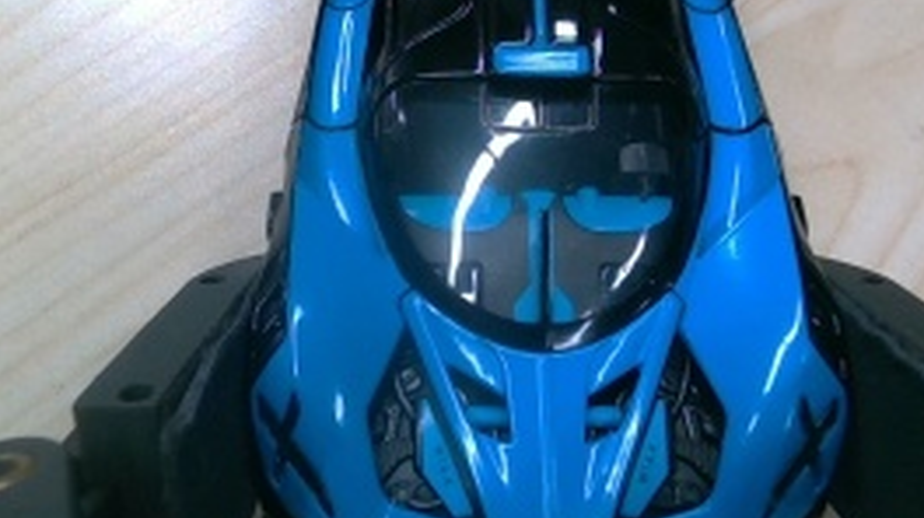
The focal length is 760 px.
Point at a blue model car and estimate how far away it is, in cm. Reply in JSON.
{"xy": [547, 362], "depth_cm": 7.1}
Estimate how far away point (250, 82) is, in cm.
13.6
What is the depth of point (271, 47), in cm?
14.1
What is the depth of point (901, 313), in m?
0.077
